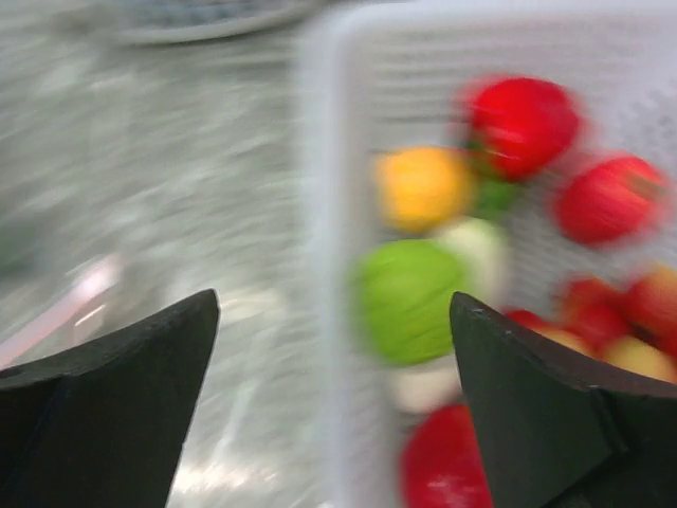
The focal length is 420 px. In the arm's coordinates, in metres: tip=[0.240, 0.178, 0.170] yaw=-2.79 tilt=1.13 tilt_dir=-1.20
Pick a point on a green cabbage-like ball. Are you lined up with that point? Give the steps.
Green cabbage-like ball: pixel (407, 279)
Going straight down, the gripper lands at: (341, 318)
Offset right in the picture ≈ 0.033 m
Offset up in the picture ≈ 0.021 m
Picture right, in the arm's axes = (cos(yaw), sin(yaw)) = (cos(-2.79), sin(-2.79)) = (-0.939, -0.344)
Picture up, in the arm's axes = (-sin(yaw), cos(yaw)) = (0.344, -0.939)
Move = offset right · picture right + offset up · picture up = 0.033 · (-0.939, -0.344) + 0.021 · (0.344, -0.939) = (-0.024, -0.031) m
Target = tip + move = (0.240, 0.178) + (-0.024, -0.031) = (0.216, 0.147) m
Length of the move = √((-0.024)² + (-0.031)²) = 0.039 m
Lined up (within 0.02 m)? 0.039 ≥ 0.02, so no
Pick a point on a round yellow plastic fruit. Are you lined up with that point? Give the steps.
Round yellow plastic fruit: pixel (426, 182)
Going straight down, the gripper lands at: (341, 318)
Offset right in the picture ≈ 0.052 m
Offset up in the picture ≈ 0.092 m
Picture right, in the arm's axes = (cos(yaw), sin(yaw)) = (cos(-2.79), sin(-2.79)) = (-0.939, -0.344)
Picture up, in the arm's axes = (-sin(yaw), cos(yaw)) = (0.344, -0.939)
Move = offset right · picture right + offset up · picture up = 0.052 · (-0.939, -0.344) + 0.092 · (0.344, -0.939) = (-0.017, -0.104) m
Target = tip + move = (0.240, 0.178) + (-0.017, -0.104) = (0.223, 0.074) m
Length of the move = √((-0.017)² + (-0.104)²) = 0.105 m
Lined up (within 0.02 m)? 0.105 ≥ 0.02, so no
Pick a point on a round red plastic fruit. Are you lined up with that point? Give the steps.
Round red plastic fruit: pixel (617, 200)
Going straight down, the gripper lands at: (341, 318)
Offset right in the picture ≈ 0.173 m
Offset up in the picture ≈ 0.079 m
Picture right, in the arm's axes = (cos(yaw), sin(yaw)) = (cos(-2.79), sin(-2.79)) = (-0.939, -0.344)
Picture up, in the arm's axes = (-sin(yaw), cos(yaw)) = (0.344, -0.939)
Move = offset right · picture right + offset up · picture up = 0.173 · (-0.939, -0.344) + 0.079 · (0.344, -0.939) = (-0.135, -0.134) m
Target = tip + move = (0.240, 0.178) + (-0.135, -0.134) = (0.105, 0.044) m
Length of the move = √((-0.135)² + (-0.134)²) = 0.190 m
Lined up (within 0.02 m)? 0.190 ≥ 0.02, so no
